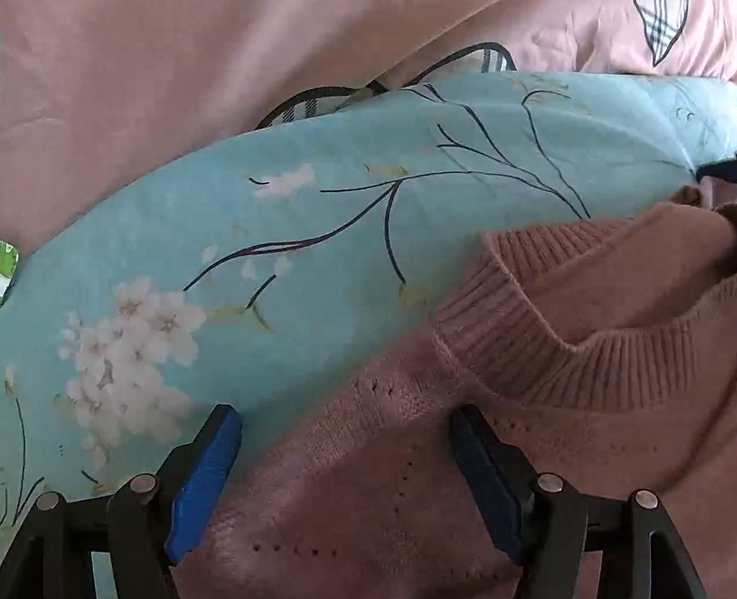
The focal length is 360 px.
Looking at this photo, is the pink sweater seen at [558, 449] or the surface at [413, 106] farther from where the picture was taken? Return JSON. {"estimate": "surface at [413, 106]"}
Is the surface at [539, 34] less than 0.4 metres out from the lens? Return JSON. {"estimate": true}
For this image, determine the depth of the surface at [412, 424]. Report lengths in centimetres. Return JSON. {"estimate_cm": 10.2}
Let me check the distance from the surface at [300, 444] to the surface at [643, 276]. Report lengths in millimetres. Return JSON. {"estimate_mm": 127}
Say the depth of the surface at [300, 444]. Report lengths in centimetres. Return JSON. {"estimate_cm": 9.7}
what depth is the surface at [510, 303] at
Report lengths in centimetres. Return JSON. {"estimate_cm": 10.0}
